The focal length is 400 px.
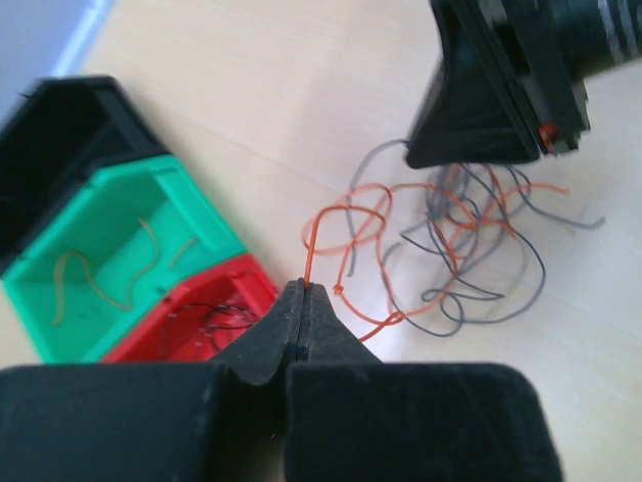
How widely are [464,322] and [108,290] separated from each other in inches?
13.30

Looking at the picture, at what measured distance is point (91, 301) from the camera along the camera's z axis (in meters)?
0.394

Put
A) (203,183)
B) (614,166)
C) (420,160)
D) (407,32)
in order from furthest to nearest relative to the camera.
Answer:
1. (203,183)
2. (407,32)
3. (614,166)
4. (420,160)

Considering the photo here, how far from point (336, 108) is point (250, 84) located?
92 millimetres

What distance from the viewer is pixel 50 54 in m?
0.457

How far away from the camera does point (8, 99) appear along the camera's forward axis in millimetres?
443

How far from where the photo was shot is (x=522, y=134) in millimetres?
191

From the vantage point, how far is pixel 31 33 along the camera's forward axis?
0.432 meters

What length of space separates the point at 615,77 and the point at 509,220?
0.429ft

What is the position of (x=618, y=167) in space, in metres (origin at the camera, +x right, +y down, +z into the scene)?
(0.217, -0.053, 0.289)

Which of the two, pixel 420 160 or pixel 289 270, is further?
pixel 289 270

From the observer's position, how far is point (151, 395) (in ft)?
0.108

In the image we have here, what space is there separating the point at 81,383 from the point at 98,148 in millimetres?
462

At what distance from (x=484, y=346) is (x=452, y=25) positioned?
0.752ft

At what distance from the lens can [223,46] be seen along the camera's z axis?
400 mm

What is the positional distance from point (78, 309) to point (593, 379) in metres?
0.434

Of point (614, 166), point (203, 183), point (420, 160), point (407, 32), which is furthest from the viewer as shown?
point (203, 183)

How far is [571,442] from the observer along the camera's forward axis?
0.906ft

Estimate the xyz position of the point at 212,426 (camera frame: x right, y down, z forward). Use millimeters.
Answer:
(-10, 17, 37)

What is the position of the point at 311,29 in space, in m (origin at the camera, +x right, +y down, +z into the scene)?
(-0.009, -0.198, 0.374)

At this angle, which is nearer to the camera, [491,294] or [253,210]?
[491,294]

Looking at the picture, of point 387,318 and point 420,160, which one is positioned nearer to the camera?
point 420,160

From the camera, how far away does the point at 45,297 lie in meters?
0.354
